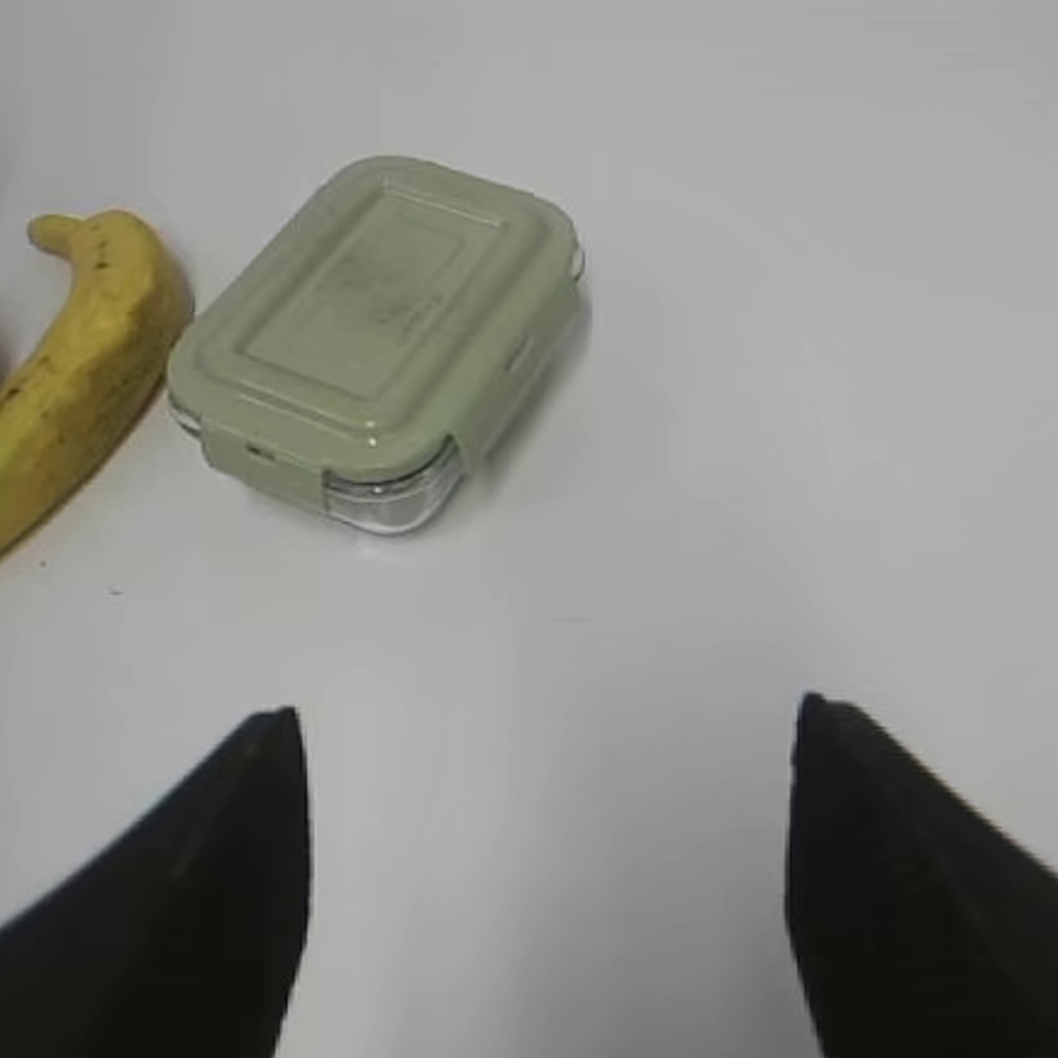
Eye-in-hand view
<question>To grasp the lunch box, what opening width is needed?</question>
<answer>11.0 centimetres</answer>
<question>distance camera the lunch box</question>
<answer>39.8 centimetres</answer>
